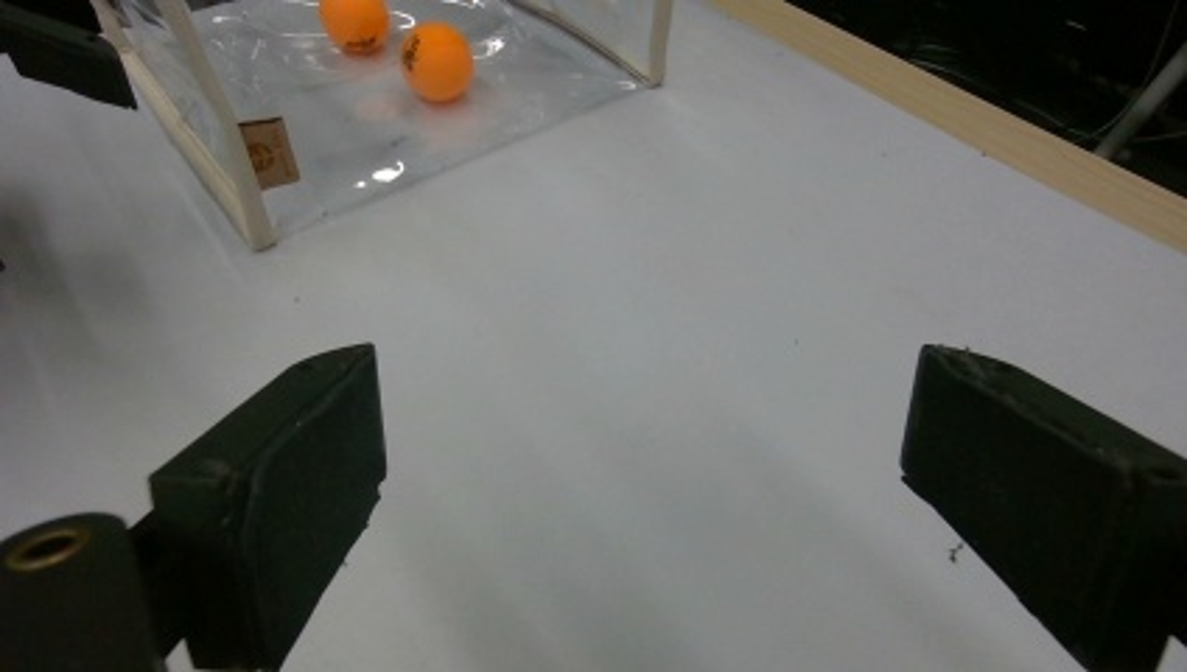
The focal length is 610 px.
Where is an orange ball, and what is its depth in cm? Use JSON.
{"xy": [435, 49], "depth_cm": 33.0}
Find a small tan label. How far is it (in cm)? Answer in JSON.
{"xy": [264, 135], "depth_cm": 24.3}
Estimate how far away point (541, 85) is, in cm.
36.8
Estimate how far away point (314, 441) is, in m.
0.071
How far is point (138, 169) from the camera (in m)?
0.303
